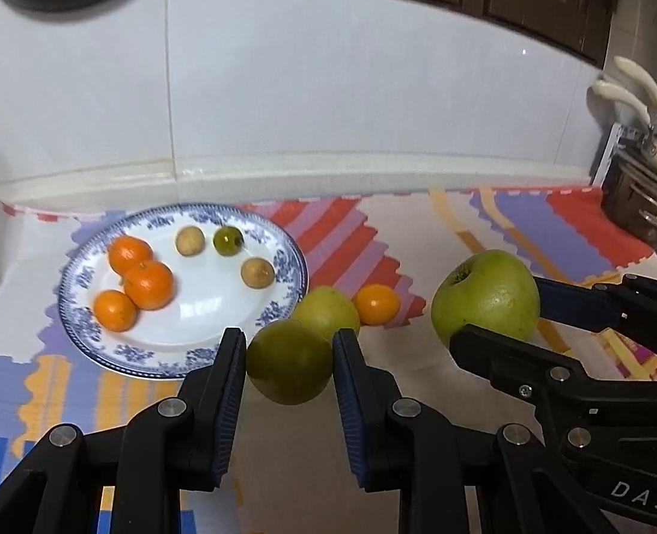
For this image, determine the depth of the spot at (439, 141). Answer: Roughly 44.0 cm from the viewpoint.
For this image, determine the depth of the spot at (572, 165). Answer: Roughly 54.8 cm from the viewpoint.
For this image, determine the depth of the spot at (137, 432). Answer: Roughly 6.7 cm from the viewpoint.
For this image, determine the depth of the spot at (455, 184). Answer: Roughly 47.3 cm from the viewpoint.
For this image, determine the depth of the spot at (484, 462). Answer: Roughly 6.9 cm from the viewpoint.
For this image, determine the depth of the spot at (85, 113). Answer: Roughly 28.8 cm from the viewpoint.
